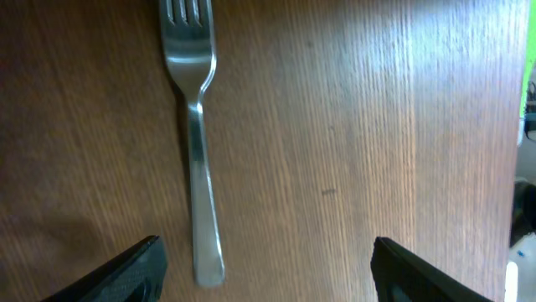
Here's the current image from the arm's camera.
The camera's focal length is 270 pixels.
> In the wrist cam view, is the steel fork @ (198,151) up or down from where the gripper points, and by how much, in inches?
Up 0.2 inches.
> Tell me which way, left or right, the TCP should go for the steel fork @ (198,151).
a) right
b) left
b
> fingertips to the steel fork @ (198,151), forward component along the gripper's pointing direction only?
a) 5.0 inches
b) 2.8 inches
b
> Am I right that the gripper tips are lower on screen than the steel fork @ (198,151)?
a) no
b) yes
b
